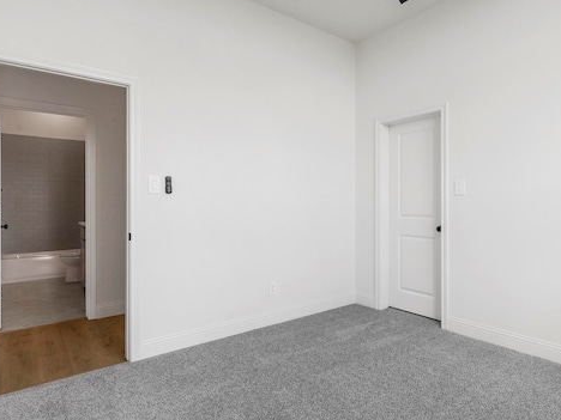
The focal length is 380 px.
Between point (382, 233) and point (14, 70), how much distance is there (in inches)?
144

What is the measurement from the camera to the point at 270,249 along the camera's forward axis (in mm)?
3424

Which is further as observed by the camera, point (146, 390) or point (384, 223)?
point (384, 223)

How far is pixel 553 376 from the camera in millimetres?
2278

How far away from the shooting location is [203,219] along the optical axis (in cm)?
302

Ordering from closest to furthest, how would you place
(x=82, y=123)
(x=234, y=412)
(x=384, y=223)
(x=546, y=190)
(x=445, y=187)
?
(x=234, y=412) < (x=546, y=190) < (x=445, y=187) < (x=384, y=223) < (x=82, y=123)

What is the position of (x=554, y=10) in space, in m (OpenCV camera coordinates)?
(1.89, -1.38, 2.41)

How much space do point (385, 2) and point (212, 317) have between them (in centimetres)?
303

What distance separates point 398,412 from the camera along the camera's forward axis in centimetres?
196

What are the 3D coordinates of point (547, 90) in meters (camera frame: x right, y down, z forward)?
(1.87, -0.84, 2.47)

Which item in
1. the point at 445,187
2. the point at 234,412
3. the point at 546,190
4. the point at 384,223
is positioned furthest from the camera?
the point at 384,223

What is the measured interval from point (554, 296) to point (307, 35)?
306 cm

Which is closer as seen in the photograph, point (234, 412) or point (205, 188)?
point (234, 412)

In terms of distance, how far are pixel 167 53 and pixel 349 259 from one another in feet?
8.51

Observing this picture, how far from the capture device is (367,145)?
3876 mm

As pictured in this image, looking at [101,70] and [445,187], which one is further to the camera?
[445,187]

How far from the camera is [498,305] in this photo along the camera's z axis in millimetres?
2807

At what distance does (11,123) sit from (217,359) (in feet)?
18.4

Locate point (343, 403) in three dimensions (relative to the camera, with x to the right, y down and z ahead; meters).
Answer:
(0.35, 1.06, 2.07)

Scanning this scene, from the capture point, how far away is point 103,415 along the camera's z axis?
207 centimetres

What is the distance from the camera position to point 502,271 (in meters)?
2.78

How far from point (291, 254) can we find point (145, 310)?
136 cm

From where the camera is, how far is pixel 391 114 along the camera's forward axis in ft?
11.8
